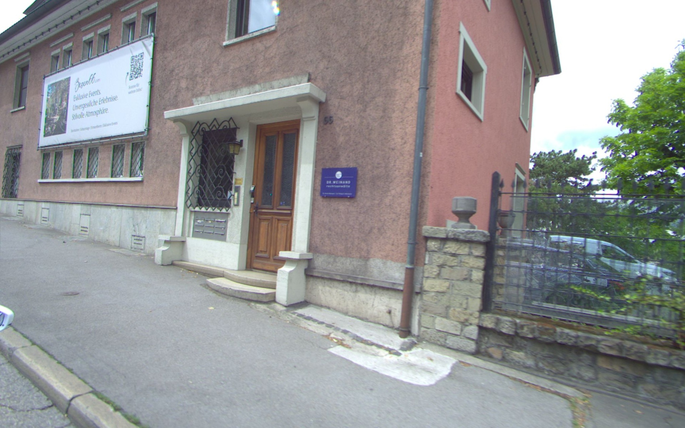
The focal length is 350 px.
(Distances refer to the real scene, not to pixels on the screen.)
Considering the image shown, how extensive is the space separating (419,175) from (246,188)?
3.21 metres

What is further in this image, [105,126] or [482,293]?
[105,126]

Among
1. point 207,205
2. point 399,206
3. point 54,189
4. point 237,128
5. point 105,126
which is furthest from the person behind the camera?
point 54,189

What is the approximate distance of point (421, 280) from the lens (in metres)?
4.38

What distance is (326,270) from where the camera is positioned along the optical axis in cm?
511

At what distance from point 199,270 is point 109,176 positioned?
438 centimetres

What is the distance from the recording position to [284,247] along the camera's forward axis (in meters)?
5.78

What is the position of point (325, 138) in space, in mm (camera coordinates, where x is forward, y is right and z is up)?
(5249, -273, 1224)

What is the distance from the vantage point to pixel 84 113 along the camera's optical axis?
9320 millimetres

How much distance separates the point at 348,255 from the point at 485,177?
318cm

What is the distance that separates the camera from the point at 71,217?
9.40m

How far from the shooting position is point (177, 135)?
7.21 metres

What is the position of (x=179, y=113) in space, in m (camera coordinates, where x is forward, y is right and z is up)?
(6.48, -3.02, 1.96)

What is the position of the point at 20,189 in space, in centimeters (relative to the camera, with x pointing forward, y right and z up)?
(1162, -1069, 107)

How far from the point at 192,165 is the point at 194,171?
11cm

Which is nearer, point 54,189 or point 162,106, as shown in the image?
point 162,106

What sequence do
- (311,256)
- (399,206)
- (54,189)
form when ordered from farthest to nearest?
(54,189), (311,256), (399,206)

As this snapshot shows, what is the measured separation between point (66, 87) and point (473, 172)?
1118 centimetres

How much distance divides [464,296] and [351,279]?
150cm

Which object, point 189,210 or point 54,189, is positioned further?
point 54,189

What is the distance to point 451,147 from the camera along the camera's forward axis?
16.0 ft

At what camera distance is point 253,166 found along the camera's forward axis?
6220 millimetres

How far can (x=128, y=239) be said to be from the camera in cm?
790
